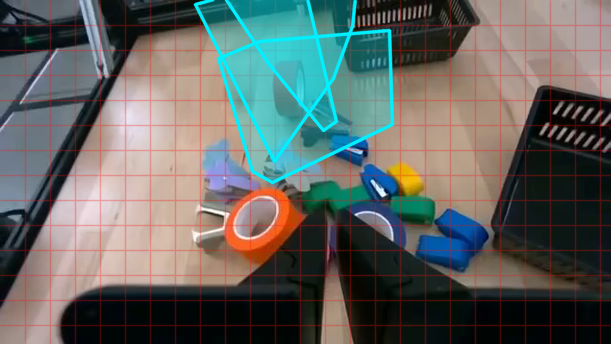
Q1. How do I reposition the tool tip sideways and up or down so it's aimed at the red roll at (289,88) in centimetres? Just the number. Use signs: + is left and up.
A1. 2.7, 2.3

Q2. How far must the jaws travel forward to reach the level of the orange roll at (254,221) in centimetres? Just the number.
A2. 14.5

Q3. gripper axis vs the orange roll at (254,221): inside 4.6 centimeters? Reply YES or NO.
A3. NO

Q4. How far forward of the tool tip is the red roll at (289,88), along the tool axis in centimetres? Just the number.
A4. 24.2

